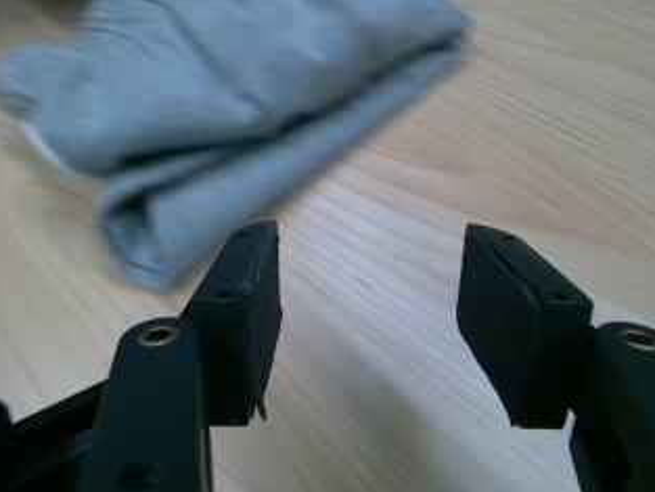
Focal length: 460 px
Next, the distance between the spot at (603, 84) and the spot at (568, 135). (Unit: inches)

About 1.6 in

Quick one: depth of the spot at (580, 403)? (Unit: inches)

About 2.8 in

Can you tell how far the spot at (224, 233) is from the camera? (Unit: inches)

About 6.5 in

